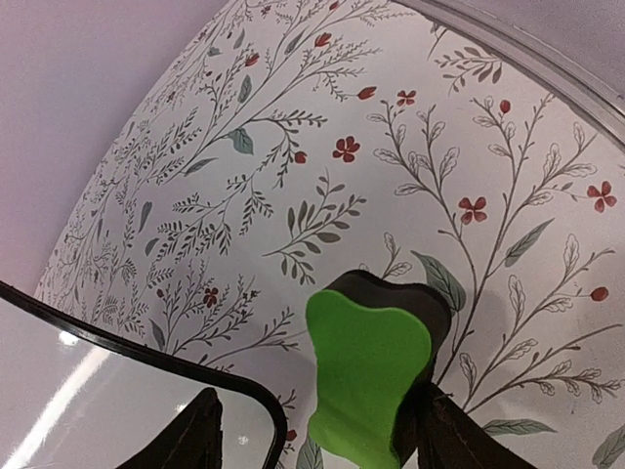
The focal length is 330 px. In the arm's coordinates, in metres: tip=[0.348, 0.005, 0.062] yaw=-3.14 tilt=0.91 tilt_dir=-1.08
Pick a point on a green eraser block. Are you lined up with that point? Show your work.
Green eraser block: at (372, 351)
Where the gripper would land if it went straight down: (382, 381)
Error right in the picture ~ 0.022 m (measured parallel to the ground, though from here the point appears left of the landing spot)
Error up in the picture ~ 0.016 m
Picture right, in the arm's axes = (cos(yaw), sin(yaw)) = (cos(-3.14), sin(-3.14)) = (-1.000, -0.002)
Picture up, in the arm's axes = (-sin(yaw), cos(yaw)) = (0.002, -1.000)
Move = error right * picture right + error up * picture up = 0.022 * (-1.000, -0.002) + 0.016 * (0.002, -1.000) = (-0.022, -0.016) m
Target = tip + move = (0.348, 0.005) + (-0.022, -0.016) = (0.326, -0.011) m
Length of the move = sqrt((-0.022)**2 + (-0.016)**2) = 0.027 m
Lined up (within 0.02 m)? 0.027 >= 0.02, so no
